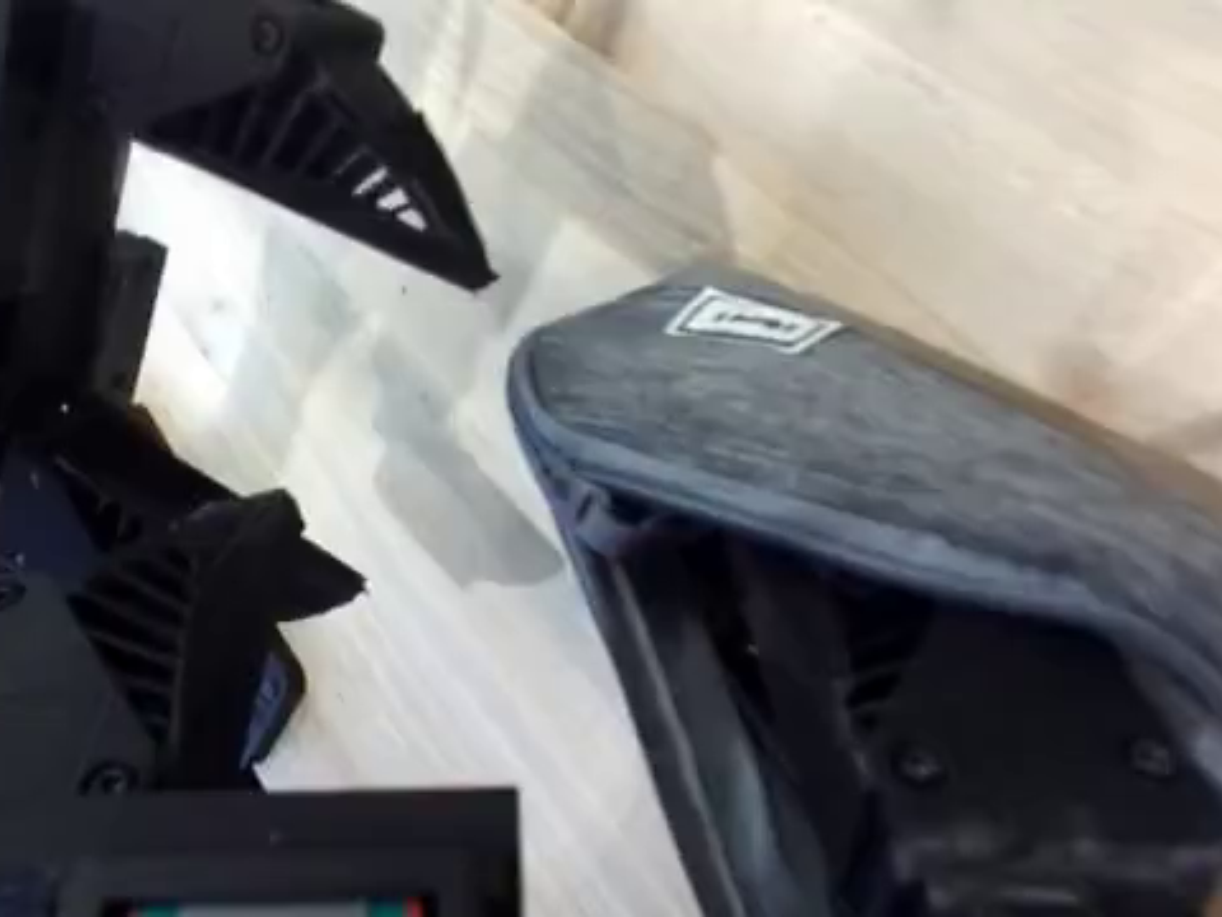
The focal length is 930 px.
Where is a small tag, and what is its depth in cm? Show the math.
Pixel: (729, 317)
Endpoints: (684, 310), (830, 333)
Span in pixels = √((830 - 684)² + (333 - 310)²) = 148 px
Actual span ≈ 3.7 cm
Distance = focal length · actual span / span in pixels = 930 · 3.7 / 148 = 23.2 cm
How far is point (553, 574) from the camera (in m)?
0.321
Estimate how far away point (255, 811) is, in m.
0.098
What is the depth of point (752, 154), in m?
0.265
